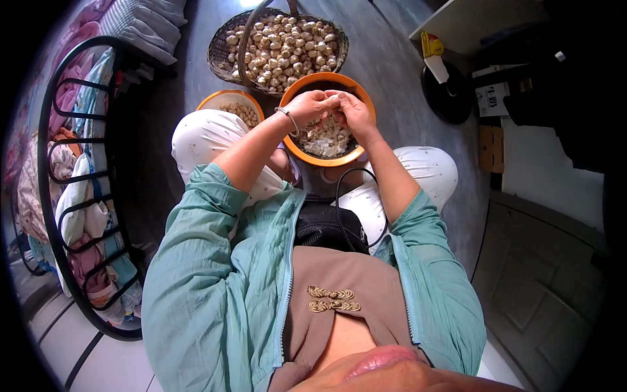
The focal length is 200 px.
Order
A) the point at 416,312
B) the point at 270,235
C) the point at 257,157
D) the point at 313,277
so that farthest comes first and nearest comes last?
1. the point at 257,157
2. the point at 270,235
3. the point at 313,277
4. the point at 416,312

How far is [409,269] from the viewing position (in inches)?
9.51

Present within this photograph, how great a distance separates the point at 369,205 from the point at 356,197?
1.60 inches

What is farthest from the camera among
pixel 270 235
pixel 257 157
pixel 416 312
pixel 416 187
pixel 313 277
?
pixel 416 187

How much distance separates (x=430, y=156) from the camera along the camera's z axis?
390 millimetres

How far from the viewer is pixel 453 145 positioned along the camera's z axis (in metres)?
0.828

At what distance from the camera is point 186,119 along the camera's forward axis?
30.8 centimetres

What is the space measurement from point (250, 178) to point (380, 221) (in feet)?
0.950

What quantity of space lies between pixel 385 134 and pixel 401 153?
432 millimetres

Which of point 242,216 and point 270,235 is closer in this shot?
point 270,235

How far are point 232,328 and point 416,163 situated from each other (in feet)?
1.451

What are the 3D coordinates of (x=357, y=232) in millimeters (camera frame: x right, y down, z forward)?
(89, 60, 392)

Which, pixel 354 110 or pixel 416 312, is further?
pixel 354 110

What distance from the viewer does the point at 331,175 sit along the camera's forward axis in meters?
0.772

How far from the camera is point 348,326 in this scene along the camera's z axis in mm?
192

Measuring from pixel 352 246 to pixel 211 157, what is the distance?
31.0 cm

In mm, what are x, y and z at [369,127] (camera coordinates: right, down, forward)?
(110, -146, 361)

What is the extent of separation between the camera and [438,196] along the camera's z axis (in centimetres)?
38.7

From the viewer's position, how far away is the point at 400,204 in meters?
0.376

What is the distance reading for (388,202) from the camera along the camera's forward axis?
38.7cm

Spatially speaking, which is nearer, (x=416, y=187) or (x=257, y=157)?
(x=257, y=157)

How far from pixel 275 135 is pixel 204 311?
0.290 m

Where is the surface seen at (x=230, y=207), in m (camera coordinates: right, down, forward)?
(-0.136, 0.009, 0.312)
